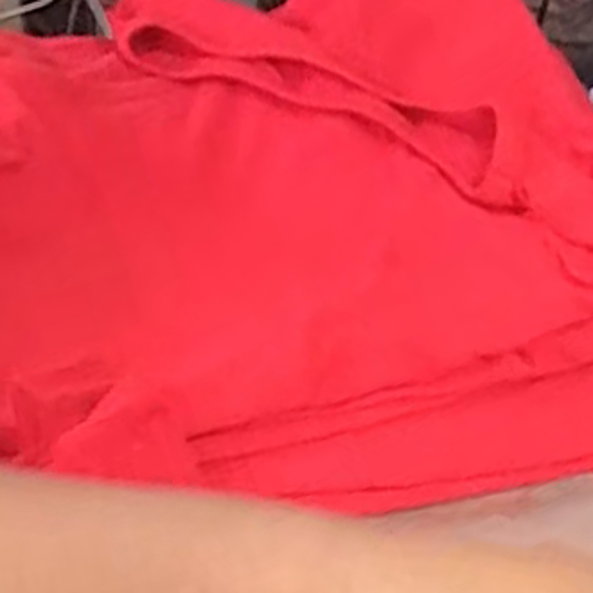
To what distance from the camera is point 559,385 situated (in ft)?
1.746

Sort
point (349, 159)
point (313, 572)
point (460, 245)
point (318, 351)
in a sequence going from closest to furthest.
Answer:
point (313, 572)
point (318, 351)
point (460, 245)
point (349, 159)

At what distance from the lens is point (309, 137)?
2.176ft

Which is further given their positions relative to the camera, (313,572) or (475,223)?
(475,223)

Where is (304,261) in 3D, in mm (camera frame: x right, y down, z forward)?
(4, -18, 577)

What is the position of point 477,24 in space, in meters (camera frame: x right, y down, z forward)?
(0.104, -0.158, 0.660)

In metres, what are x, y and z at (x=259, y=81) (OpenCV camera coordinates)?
(-0.024, -0.133, 0.683)

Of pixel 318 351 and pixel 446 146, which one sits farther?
pixel 446 146

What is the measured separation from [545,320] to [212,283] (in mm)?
167

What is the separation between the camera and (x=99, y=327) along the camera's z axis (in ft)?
1.726

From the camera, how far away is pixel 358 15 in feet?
2.279

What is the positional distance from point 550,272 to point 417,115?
0.143 meters

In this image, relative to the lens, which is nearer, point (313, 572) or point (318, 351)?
point (313, 572)

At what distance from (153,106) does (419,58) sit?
16.2cm

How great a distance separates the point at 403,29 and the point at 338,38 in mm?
41

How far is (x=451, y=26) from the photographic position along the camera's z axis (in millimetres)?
666

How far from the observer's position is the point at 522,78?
2.106 feet

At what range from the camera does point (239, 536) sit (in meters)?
0.222

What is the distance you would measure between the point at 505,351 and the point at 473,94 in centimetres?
18.1

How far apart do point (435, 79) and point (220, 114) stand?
0.429 ft

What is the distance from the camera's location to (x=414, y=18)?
0.678 meters

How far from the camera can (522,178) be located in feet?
2.018

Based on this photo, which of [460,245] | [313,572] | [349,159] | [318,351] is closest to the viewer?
[313,572]
